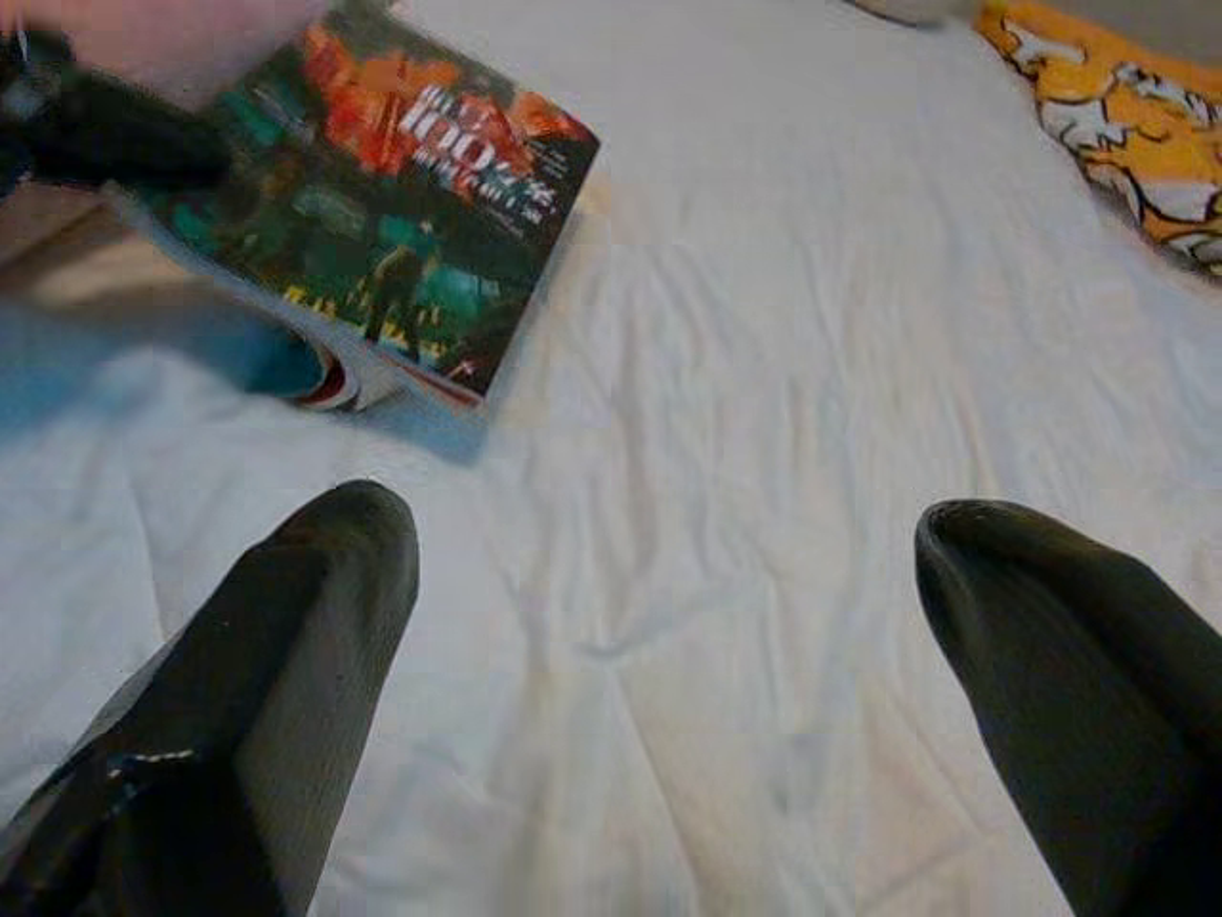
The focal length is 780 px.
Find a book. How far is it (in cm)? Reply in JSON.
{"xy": [396, 199], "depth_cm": 32.9}
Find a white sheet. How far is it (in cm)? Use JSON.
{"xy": [842, 304], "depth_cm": 48.7}
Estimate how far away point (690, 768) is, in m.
0.274
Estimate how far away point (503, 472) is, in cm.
32.7
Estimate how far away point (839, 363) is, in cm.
44.1
